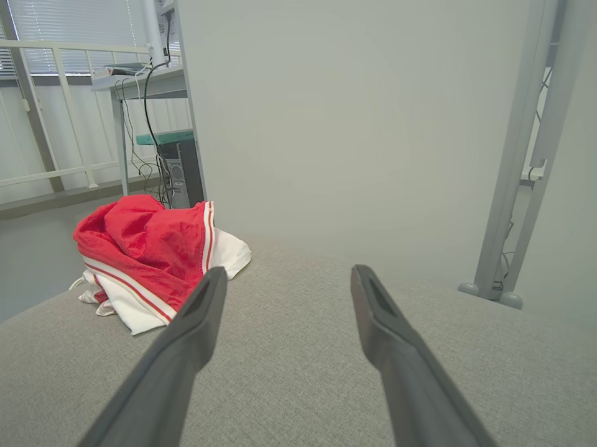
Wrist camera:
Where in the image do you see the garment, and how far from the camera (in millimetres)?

148,254, 362 mm

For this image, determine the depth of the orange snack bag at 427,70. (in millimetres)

not in the image

